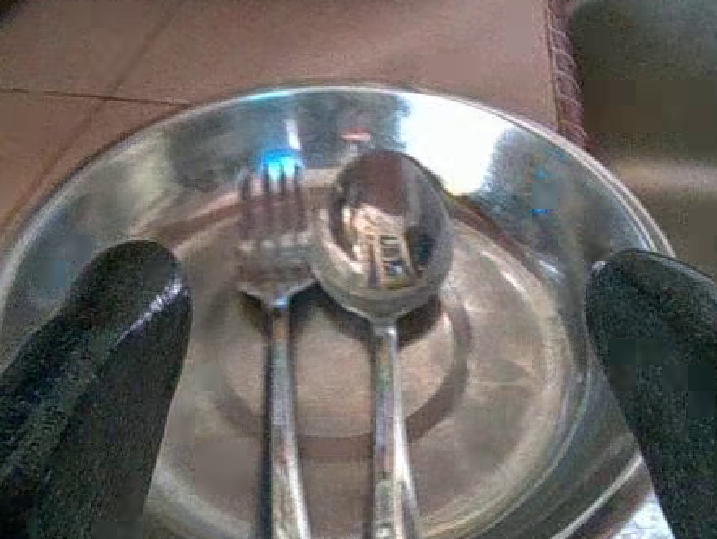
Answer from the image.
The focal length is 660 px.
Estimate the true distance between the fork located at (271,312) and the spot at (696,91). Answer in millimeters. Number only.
348
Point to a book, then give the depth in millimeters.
no book in this image
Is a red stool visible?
no
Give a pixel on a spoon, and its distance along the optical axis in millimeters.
(383,237), 173 millimeters
